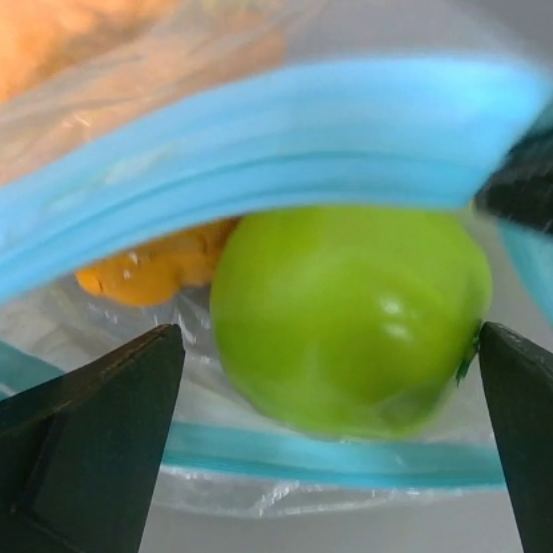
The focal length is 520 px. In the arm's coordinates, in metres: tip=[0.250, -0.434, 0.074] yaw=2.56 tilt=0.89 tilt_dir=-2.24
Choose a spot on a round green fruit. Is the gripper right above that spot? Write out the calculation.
Round green fruit: at (349, 309)
Going straight down, the gripper lands at: (328, 337)
Gap right in the image: about 0.002 m
Gap up in the image: about 0.010 m
Image right, in the arm's axes = (cos(yaw), sin(yaw)) = (cos(2.56), sin(2.56)) = (-0.836, 0.549)
Image up, in the arm's axes = (-sin(yaw), cos(yaw)) = (-0.549, -0.836)
Move = gap right * image right + gap up * image up = 0.002 * (-0.836, 0.549) + 0.010 * (-0.549, -0.836) = (-0.007, -0.007) m
Target = tip + move = (0.250, -0.434) + (-0.007, -0.007) = (0.243, -0.441) m
Length of the move = sqrt((-0.007)^2 + (-0.007)^2) = 0.010 m
Lined up (within 0.02 m)? 0.010 < 0.02, so yes
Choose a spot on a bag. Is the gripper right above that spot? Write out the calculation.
Bag: at (376, 49)
Going straight down, the gripper lands at: (328, 337)
Gap right in the image: about 0.024 m
Gap up in the image: about 0.107 m
Image right, in the arm's axes = (cos(yaw), sin(yaw)) = (cos(2.56), sin(2.56)) = (-0.836, 0.549)
Image up, in the arm's axes = (-sin(yaw), cos(yaw)) = (-0.549, -0.836)
Move = gap right * image right + gap up * image up = 0.024 * (-0.836, 0.549) + 0.107 * (-0.549, -0.836) = (-0.079, -0.076) m
Target = tip + move = (0.250, -0.434) + (-0.079, -0.076) = (0.171, -0.510) m
Length of the move = sqrt((-0.079)^2 + (-0.076)^2) = 0.110 m
Lined up (within 0.02 m)? 0.110 >= 0.02, so no
